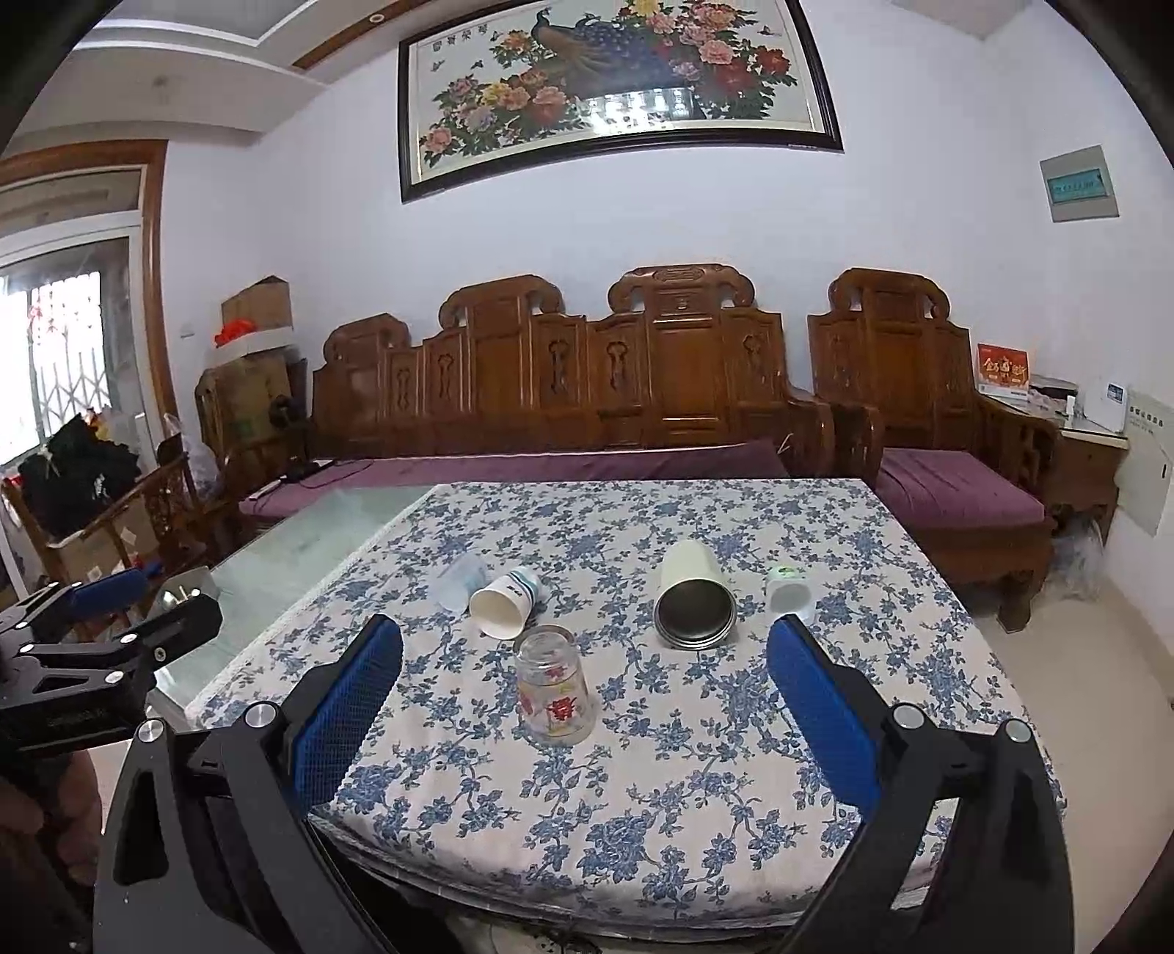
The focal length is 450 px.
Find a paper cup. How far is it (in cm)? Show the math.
Pixel: (499, 607)
Endpoints: (478, 626), (539, 587)
Size in pixels = sqrt((539 - 478)**2 + (626 - 587)**2) = 72 px
Physical size ~ 9.0 cm
Distance from the camera = focal length * physical size / size in pixels = 450 * 9.0 / 72 = 56.2 cm
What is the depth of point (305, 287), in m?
1.827
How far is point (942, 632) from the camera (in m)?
0.400
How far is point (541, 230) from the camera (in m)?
1.508
